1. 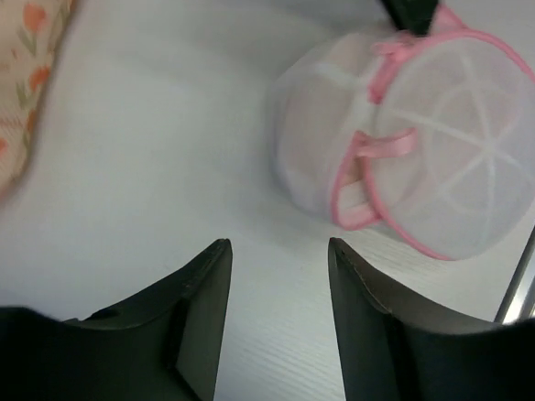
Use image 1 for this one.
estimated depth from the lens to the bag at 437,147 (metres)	0.207
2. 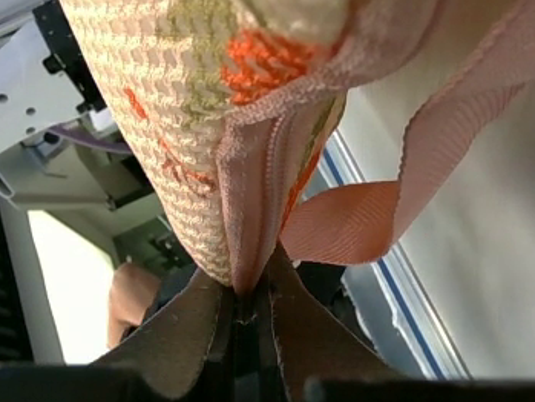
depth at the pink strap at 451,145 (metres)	0.138
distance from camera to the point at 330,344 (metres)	0.083
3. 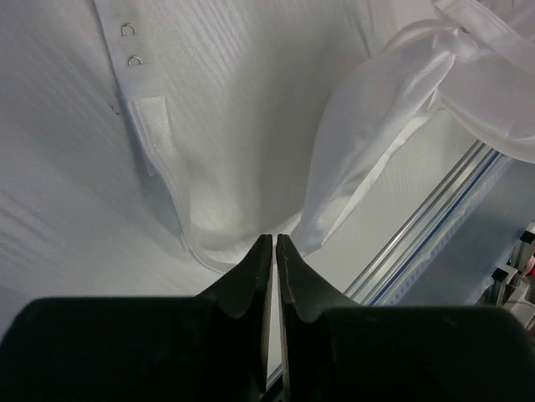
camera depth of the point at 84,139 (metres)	0.128
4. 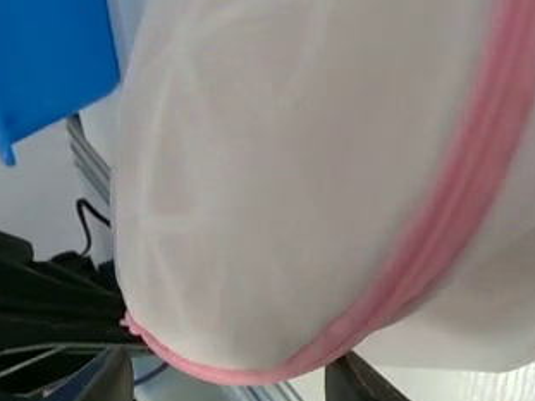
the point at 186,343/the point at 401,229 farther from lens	point at 186,343
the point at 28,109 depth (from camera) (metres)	0.582
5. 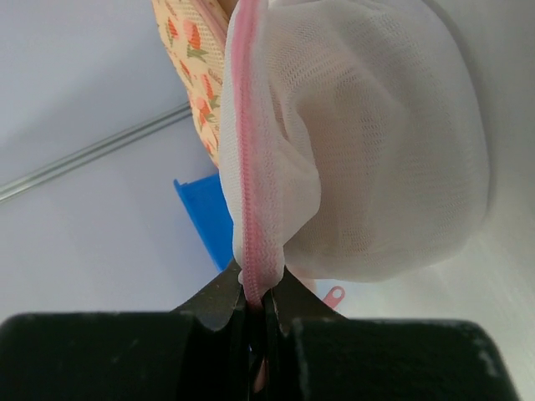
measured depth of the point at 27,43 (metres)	0.450
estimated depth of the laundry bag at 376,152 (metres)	0.136
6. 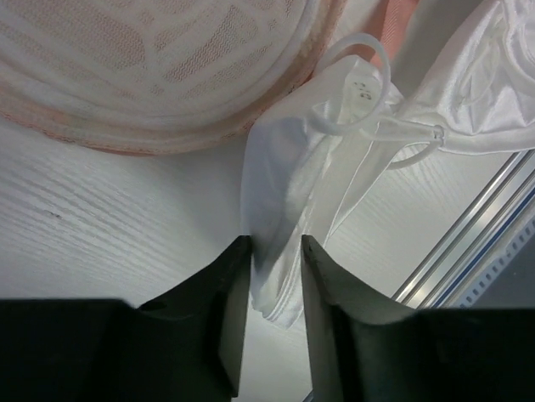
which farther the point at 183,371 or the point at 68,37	point at 68,37
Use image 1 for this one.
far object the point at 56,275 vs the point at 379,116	point at 56,275
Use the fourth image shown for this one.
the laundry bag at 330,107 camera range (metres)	0.134
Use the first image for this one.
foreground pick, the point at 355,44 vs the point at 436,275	point at 355,44
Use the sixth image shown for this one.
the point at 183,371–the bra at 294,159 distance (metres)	0.092
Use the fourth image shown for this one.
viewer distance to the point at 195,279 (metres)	0.148
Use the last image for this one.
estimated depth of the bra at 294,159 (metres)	0.132
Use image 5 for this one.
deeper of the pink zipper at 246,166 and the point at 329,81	point at 329,81
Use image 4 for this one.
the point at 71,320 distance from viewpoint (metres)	0.207
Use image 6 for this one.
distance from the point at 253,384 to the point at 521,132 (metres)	0.288
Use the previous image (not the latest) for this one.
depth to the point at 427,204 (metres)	0.136
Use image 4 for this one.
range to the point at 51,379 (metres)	0.233
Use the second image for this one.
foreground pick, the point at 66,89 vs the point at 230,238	point at 230,238
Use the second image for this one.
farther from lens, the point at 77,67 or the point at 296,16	point at 77,67
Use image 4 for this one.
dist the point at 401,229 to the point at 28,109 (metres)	0.523
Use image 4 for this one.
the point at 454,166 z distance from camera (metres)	0.115
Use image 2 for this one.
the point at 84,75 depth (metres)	0.429
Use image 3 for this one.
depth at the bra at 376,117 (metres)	0.170
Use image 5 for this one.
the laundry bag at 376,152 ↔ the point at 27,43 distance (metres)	0.532
